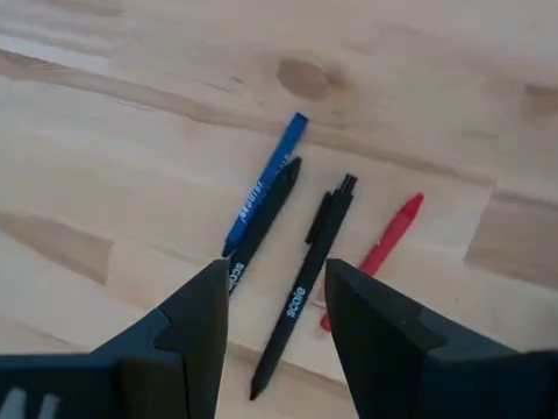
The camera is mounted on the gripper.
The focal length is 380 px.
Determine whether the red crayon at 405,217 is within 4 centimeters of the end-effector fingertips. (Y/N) N
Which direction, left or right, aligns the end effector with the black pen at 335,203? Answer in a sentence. That's right.
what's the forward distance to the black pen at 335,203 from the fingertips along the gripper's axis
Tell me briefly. 8.8 centimeters more.
